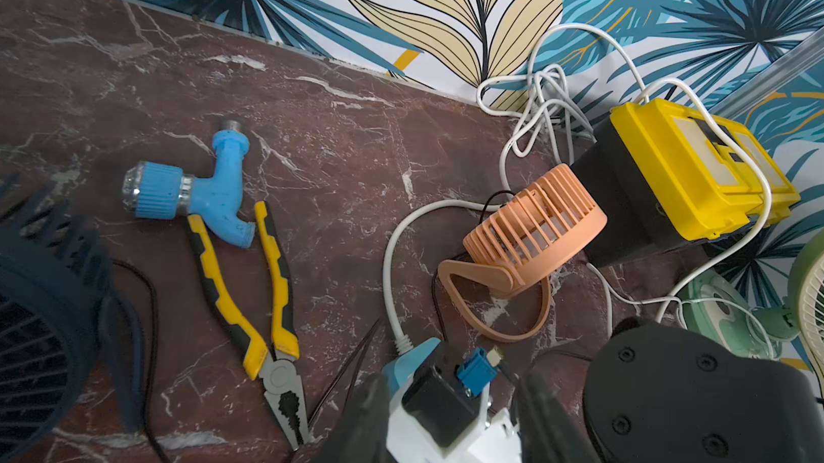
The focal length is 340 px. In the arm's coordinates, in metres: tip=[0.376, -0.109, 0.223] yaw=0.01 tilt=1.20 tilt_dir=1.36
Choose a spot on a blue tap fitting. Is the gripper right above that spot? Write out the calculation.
Blue tap fitting: at (160, 192)
Going straight down, the gripper lands at: (306, 442)
Offset right in the image ≈ -0.137 m
Offset up in the image ≈ 0.129 m
Image right, in the arm's axes = (cos(yaw), sin(yaw)) = (cos(0.01), sin(0.01)) = (1.000, 0.010)
Image up, in the arm's axes = (-sin(yaw), cos(yaw)) = (-0.010, 1.000)
Move = offset right × image right + offset up × image up = -0.137 × (1.000, 0.010) + 0.129 × (-0.010, 1.000) = (-0.138, 0.128) m
Goal = tip + move = (0.376, -0.109) + (-0.138, 0.128) = (0.238, 0.019) m
Distance to move = √((-0.138)² + 0.128²) = 0.188 m
Lined up (within 0.02 m)? 0.188 ≥ 0.02, so no
